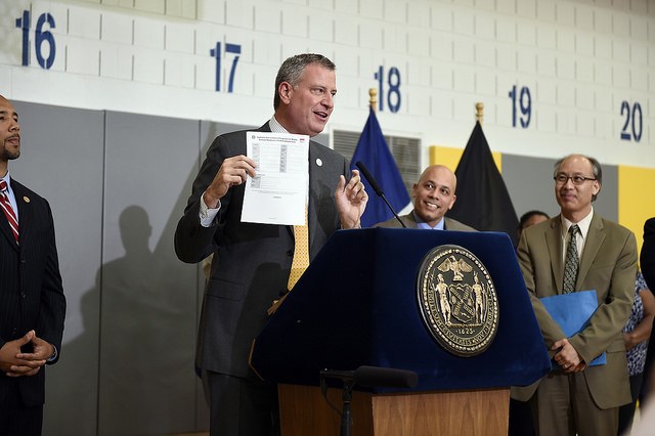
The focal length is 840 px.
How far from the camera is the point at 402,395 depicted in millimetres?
1926

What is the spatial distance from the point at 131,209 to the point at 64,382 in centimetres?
110

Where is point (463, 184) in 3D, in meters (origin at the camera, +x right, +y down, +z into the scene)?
(0.96, -0.24, 5.98)

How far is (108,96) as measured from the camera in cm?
523

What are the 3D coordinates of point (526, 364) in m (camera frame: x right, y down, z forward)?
(0.49, 0.36, 2.09)

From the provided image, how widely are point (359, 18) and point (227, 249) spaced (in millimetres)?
4044

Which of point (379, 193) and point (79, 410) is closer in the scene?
point (379, 193)

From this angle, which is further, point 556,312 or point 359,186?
point 556,312

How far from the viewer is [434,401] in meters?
1.99

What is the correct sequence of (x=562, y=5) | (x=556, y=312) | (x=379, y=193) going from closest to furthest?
1. (x=379, y=193)
2. (x=556, y=312)
3. (x=562, y=5)

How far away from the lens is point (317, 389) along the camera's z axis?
210 cm

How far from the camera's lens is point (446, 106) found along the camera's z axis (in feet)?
21.6

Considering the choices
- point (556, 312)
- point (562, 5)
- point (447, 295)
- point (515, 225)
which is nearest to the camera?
point (447, 295)

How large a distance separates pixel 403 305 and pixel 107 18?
3.92 meters

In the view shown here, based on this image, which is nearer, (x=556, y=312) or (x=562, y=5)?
(x=556, y=312)

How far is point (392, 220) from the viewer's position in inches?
180

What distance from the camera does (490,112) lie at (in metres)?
6.79

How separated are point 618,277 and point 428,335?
6.60ft

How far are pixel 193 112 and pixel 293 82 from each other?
2.95m

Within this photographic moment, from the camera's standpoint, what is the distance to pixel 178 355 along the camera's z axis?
5.31 meters

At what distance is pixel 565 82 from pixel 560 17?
55cm

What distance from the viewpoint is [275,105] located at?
8.94 feet

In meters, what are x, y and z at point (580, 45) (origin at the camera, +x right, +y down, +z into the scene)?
(2.19, -1.49, 7.30)
